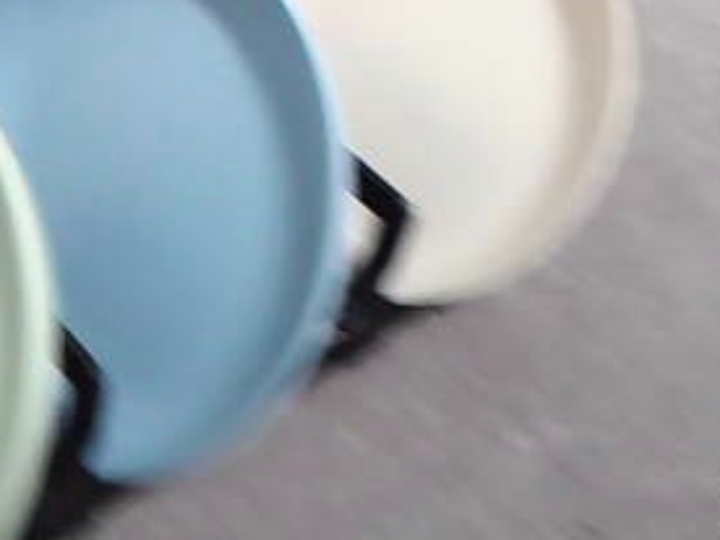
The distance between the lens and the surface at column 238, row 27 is 0.416 meters.
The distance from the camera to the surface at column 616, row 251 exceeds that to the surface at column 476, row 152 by 0.095 meters.
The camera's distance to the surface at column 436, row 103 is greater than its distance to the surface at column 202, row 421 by 0.120 meters.
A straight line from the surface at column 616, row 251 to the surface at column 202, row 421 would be 0.287 meters long.
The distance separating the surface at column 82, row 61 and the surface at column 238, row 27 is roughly 0.086 meters.
